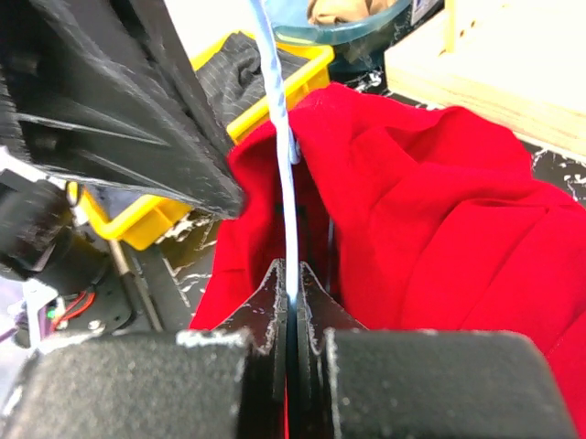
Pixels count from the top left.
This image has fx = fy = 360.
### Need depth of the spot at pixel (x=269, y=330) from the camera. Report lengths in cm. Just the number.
7.9

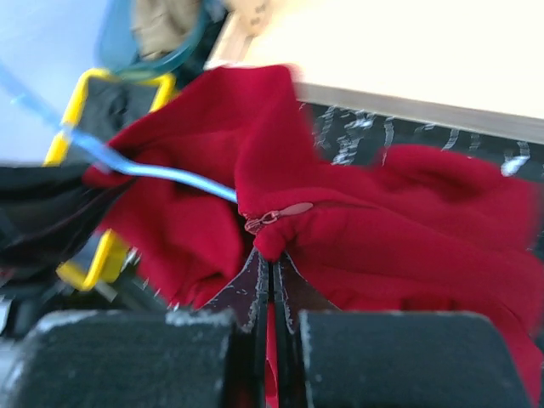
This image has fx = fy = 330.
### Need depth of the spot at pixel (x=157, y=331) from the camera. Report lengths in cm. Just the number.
3.3

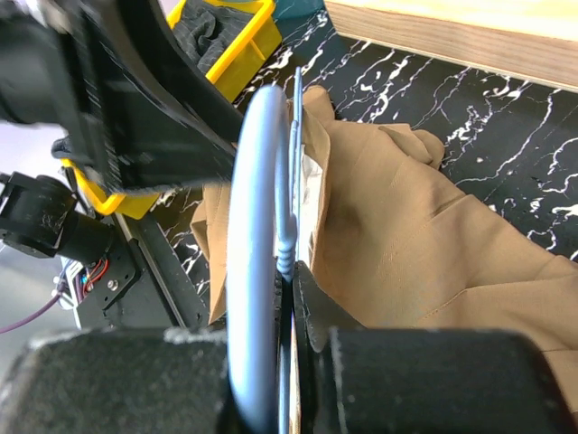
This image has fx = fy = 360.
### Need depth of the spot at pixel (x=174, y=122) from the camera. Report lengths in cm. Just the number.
19.2

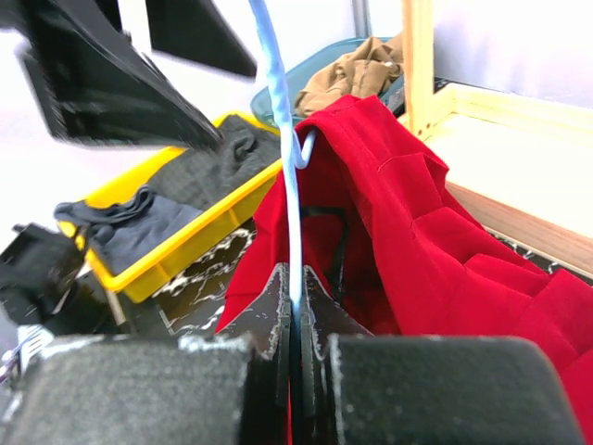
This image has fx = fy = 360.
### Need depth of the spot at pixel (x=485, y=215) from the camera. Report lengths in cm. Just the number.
43.5

